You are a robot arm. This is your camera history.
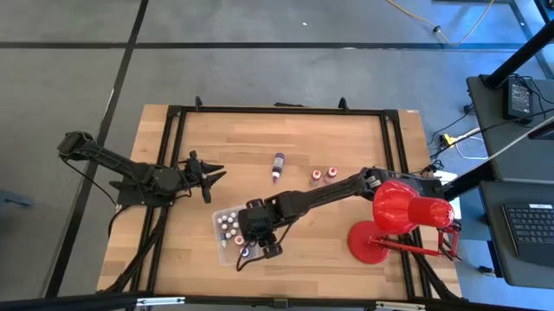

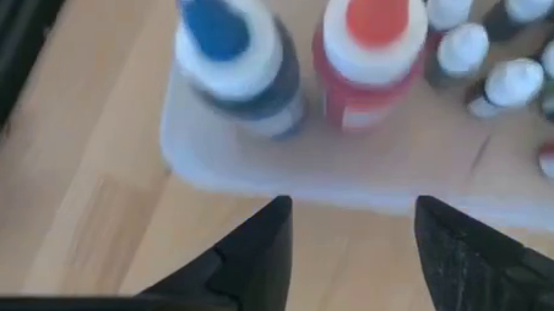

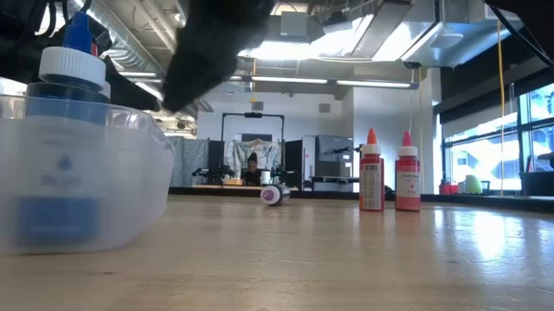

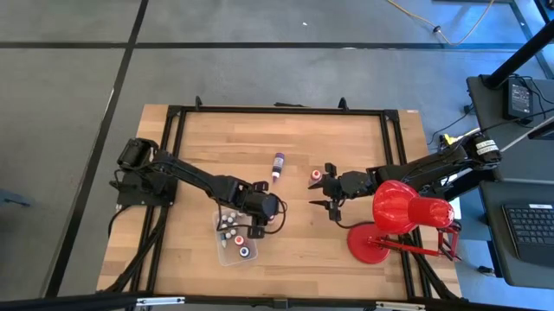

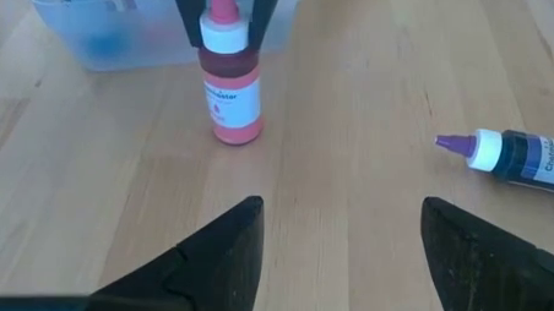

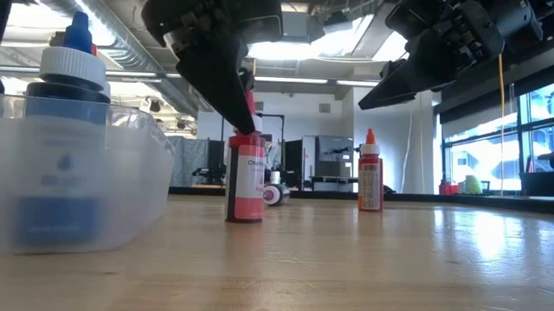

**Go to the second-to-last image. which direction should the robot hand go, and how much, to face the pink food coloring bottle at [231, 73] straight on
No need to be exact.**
Move the gripper 6 cm to the left and 2 cm up.

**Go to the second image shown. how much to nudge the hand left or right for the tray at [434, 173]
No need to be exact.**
5 cm to the right or so.

